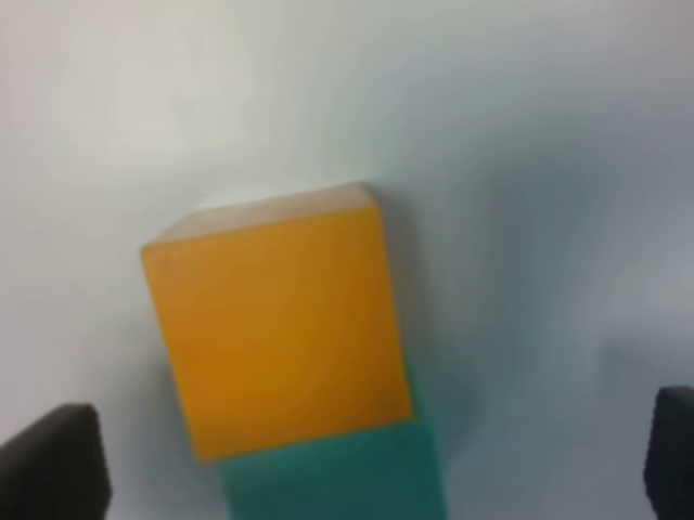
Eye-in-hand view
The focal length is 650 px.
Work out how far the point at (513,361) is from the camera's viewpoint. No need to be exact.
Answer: It's 0.17 metres away.
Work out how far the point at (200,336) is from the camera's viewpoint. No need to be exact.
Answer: It's 0.11 metres away.
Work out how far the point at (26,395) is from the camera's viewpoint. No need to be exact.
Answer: It's 0.16 metres away.
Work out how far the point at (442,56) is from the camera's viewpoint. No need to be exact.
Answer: It's 0.15 metres away.
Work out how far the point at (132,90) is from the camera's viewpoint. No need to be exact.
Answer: It's 0.14 metres away.
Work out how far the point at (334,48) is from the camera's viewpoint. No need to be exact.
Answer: It's 0.14 metres away.
